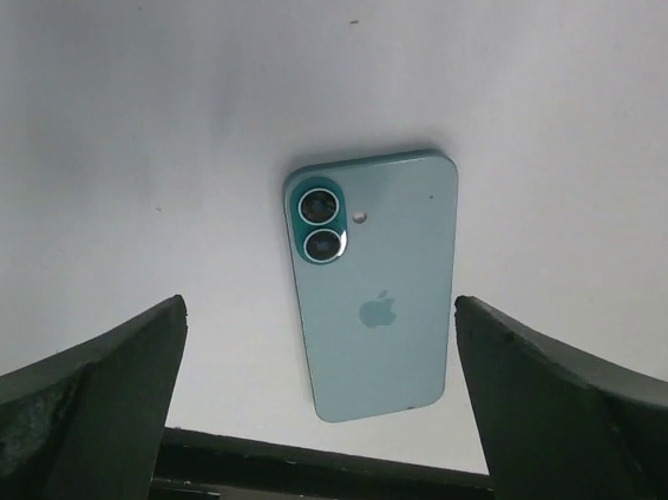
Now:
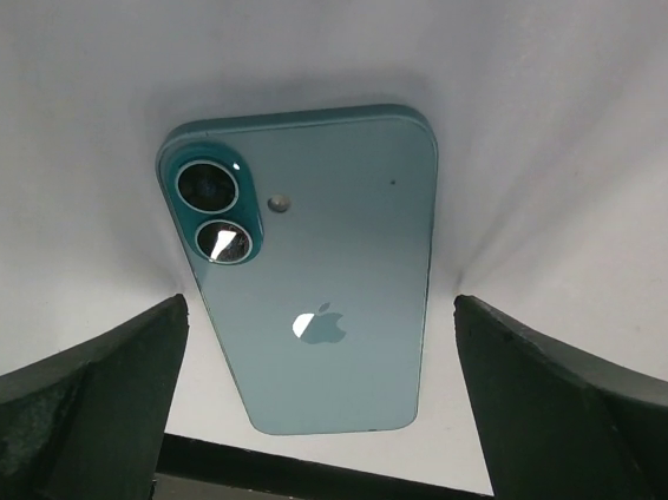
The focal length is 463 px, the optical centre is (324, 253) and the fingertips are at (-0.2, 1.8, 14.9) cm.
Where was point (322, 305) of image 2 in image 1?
[381, 292]
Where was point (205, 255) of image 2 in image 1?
[309, 256]
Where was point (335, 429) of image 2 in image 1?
[381, 412]
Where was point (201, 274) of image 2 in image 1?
[300, 273]
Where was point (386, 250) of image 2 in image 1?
[426, 249]
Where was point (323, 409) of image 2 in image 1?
[374, 391]
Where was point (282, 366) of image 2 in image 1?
[348, 350]
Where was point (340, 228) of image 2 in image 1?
[398, 232]
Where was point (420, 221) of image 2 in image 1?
[448, 227]
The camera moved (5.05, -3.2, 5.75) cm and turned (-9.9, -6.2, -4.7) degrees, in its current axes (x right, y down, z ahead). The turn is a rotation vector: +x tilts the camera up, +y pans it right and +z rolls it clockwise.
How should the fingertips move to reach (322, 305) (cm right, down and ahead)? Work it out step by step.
Match in image 1: (381, 292)
Lens distortion: small
Corrected for the turn = (381, 292) rotated by (9.9, 6.2, 4.7) degrees = (433, 219)
Parallax in x = 433 − 322 = 111 px
Pixels from centre = 433 − 324 = 109 px
Depth = (focal length × move right − pixels from centre × move ahead) / parallax = (463 × 5.05 − 109 × 5.75) / 111 = (2338.15 − 626.75) / 111 = 1711.4 / 111 = 15.4 cm
Right of the camera = (x − centre x) × depth / focal length = (322 − 324) × 15.4 / 463 = -0.1 cm
Down from the camera = (y − centre y) × depth / focal length = (305 − 253) × 15.4 / 463 = 1.7 cm
From the fingertips = (right, down, depth) − fingertips = (-0.1, 1.7, 15.4) − (-0.2, 1.8, 14.9) = (0.1, -0.1, 0.5) cm
Between the fingers? yes
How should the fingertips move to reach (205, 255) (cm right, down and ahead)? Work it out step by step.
Match in image 1: (309, 256)
Lens distortion: small
Corrected for the turn = (309, 256) rotated by (9.9, 6.2, 4.7) degrees = (363, 176)
Parallax in x = 363 − 205 = 158 px
Pixels from centre = 363 − 324 = 39 px
Depth = (focal length × move right − pixels from centre × move ahead) / parallax = (463 × 5.05 − 39 × 5.75) / 158 = (2338.15 − 224.25) / 158 = 2113.9 / 158 = 13.4 cm
Right of the camera = (x − centre x) × depth / focal length = (205 − 324) × 13.4 / 463 = -3.4 cm
Down from the camera = (y − centre y) × depth / focal length = (255 − 253) × 13.4 / 463 = 0.1 cm
From the fingertips = (right, down, depth) − fingertips = (-3.4, 0.1, 13.4) − (-0.2, 1.8, 14.9) = (-3.2, -1.7, -1.5) cm
Between the fingers? no
